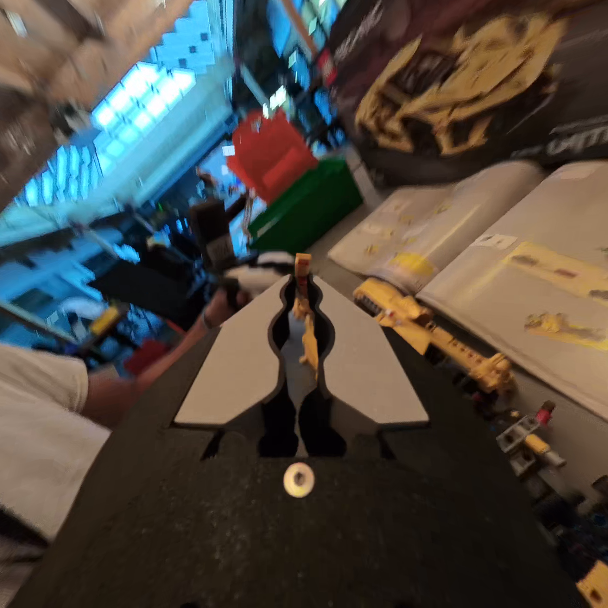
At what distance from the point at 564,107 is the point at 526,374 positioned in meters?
0.270

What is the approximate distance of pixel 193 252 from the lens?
13.333 feet

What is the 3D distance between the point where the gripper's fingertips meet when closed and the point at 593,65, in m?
0.319

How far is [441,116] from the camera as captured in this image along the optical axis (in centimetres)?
34.3

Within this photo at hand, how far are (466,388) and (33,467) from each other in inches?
16.16

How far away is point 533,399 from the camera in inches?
6.76

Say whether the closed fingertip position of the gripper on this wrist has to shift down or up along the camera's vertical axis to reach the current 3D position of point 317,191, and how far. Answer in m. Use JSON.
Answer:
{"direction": "up", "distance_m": 0.222}

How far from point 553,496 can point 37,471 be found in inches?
16.61

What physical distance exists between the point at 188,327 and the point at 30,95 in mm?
4676

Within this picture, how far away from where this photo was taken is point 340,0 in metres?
3.957

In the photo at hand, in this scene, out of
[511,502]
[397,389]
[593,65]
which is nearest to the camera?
[511,502]

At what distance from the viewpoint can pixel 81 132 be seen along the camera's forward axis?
143.65 inches

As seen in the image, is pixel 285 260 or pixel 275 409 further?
pixel 285 260

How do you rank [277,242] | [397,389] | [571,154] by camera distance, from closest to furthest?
[397,389]
[571,154]
[277,242]

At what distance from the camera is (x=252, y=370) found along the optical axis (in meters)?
0.078

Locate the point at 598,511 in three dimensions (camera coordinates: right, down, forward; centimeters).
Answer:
(13.2, 9.3, 11.4)

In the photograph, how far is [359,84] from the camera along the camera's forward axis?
406mm

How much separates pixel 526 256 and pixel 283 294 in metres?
0.224

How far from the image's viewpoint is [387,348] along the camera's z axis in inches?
3.38

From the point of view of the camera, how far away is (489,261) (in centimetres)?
23.0

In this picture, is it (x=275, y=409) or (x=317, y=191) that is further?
(x=317, y=191)

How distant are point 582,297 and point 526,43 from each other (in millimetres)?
245

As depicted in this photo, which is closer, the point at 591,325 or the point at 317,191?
the point at 591,325

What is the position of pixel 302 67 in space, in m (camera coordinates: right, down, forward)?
(-0.031, -4.179, 4.509)

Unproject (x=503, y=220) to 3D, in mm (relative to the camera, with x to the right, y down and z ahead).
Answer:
(197, -82, 252)

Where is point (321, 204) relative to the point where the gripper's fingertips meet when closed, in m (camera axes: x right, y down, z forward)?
(0.040, -0.202, 0.403)

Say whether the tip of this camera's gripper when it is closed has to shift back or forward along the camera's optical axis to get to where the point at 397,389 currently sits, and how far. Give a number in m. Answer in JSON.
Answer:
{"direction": "back", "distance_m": 0.080}
